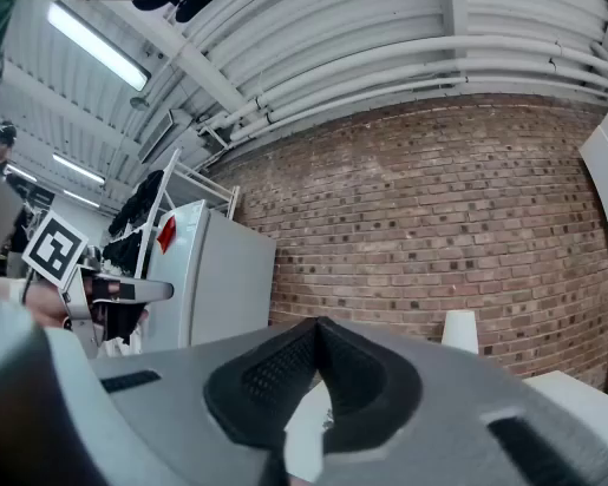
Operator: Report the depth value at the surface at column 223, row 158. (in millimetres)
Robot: 1971 millimetres.
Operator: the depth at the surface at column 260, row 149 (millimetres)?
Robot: 1656 millimetres.
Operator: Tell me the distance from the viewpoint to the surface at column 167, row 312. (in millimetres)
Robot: 627 millimetres.
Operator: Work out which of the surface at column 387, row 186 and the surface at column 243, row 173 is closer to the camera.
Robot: The surface at column 387, row 186.
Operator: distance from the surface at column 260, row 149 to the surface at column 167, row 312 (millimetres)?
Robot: 1620 millimetres.
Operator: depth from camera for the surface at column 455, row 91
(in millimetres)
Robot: 775 millimetres.
